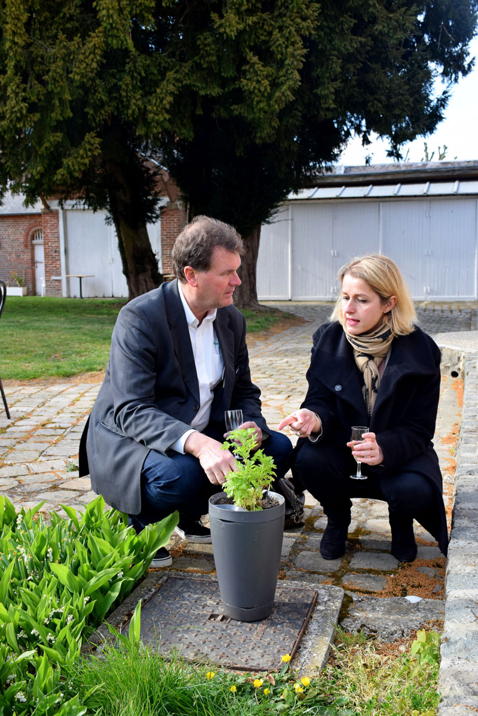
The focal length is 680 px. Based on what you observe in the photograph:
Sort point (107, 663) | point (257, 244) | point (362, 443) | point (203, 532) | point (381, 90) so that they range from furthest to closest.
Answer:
point (257, 244)
point (381, 90)
point (203, 532)
point (362, 443)
point (107, 663)

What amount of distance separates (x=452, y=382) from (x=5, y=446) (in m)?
5.18

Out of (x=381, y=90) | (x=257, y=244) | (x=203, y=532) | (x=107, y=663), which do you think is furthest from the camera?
(x=257, y=244)

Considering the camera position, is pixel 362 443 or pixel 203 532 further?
pixel 203 532

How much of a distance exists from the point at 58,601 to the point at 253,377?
5.98 meters

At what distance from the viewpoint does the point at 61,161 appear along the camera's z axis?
466 inches

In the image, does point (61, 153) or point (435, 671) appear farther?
point (61, 153)

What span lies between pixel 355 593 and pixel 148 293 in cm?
162

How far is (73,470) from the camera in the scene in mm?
4613

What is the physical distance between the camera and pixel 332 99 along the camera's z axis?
12.1 m

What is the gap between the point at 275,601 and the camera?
102 inches

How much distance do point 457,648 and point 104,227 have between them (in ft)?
74.2

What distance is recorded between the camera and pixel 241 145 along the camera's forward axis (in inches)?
502

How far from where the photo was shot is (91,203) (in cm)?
1555

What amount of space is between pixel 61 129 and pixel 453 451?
9.43m

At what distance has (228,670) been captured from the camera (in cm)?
212

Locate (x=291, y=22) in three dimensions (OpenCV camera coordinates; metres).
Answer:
(0.85, -5.48, 11.02)

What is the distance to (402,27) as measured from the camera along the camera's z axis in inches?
494

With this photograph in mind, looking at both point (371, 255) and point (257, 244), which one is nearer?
point (371, 255)

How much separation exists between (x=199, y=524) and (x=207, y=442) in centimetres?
91

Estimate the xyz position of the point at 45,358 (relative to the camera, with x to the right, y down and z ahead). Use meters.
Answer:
(-2.70, 0.00, 9.40)

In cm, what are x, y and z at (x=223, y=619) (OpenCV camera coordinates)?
(-6, 96, 248)

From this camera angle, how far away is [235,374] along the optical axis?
3.41m
